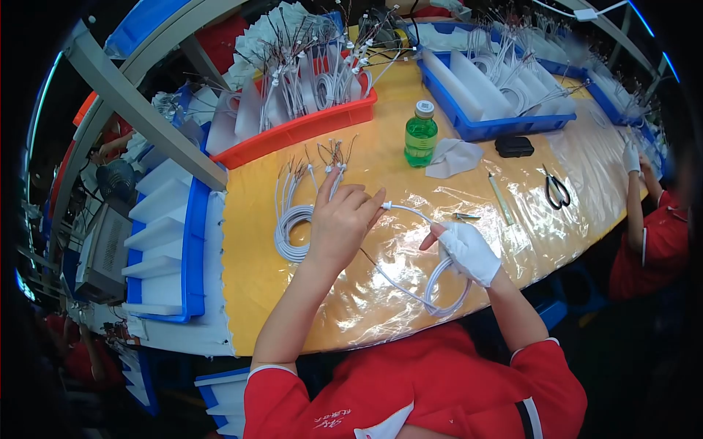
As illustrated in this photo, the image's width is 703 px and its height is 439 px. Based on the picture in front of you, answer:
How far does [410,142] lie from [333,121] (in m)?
0.195

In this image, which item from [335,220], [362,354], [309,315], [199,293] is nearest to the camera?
[335,220]

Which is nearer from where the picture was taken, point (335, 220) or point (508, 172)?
point (335, 220)

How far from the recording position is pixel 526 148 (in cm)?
42.2

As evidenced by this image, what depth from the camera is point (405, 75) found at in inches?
22.04

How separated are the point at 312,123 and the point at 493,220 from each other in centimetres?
43.9

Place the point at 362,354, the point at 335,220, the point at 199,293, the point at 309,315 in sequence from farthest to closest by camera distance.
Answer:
the point at 199,293
the point at 362,354
the point at 309,315
the point at 335,220

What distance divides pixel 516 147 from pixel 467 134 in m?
0.136

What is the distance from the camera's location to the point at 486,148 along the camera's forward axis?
1.453 feet

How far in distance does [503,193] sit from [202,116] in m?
1.036

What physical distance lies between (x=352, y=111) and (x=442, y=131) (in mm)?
216

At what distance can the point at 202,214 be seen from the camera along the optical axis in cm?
48.5

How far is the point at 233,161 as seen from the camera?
500mm

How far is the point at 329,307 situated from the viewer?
1.268 feet

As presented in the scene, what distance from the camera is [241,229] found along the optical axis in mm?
455

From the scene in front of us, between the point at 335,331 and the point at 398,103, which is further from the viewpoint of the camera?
the point at 398,103

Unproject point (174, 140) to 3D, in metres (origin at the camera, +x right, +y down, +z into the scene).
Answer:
(-0.377, -0.169, 0.315)

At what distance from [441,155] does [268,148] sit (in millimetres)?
400

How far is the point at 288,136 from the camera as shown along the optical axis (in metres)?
0.481

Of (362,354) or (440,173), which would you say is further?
(440,173)

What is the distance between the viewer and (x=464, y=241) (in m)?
0.267

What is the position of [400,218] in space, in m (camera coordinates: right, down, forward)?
(0.073, -0.010, 0.422)

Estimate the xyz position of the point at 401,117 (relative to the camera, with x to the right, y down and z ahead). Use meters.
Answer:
(0.098, -0.259, 0.501)
